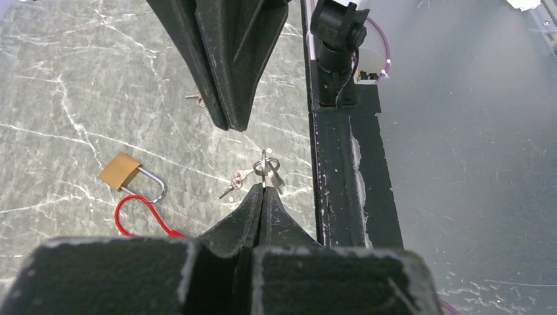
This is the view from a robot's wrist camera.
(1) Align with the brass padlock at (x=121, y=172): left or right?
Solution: Left
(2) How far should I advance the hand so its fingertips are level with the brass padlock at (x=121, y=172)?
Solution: 19.6 cm
